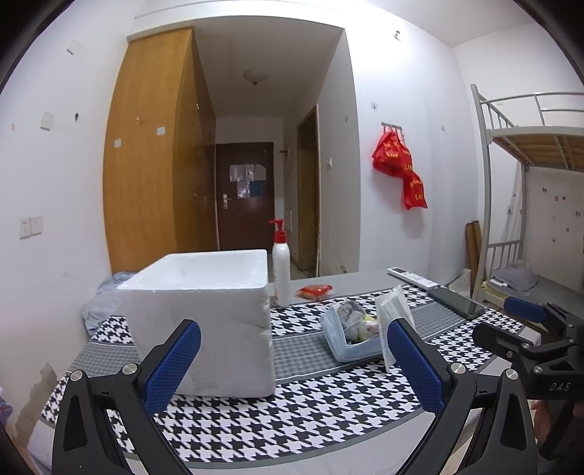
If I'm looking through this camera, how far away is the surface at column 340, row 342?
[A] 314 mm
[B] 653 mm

A

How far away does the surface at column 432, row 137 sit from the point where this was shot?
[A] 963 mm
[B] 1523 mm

B

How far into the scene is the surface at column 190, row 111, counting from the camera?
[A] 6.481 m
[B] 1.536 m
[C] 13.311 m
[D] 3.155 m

B

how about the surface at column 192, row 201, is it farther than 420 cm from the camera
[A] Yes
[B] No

B

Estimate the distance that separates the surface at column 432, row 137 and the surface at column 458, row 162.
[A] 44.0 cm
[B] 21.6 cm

A

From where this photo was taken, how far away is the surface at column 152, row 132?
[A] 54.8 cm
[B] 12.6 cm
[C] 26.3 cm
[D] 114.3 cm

D

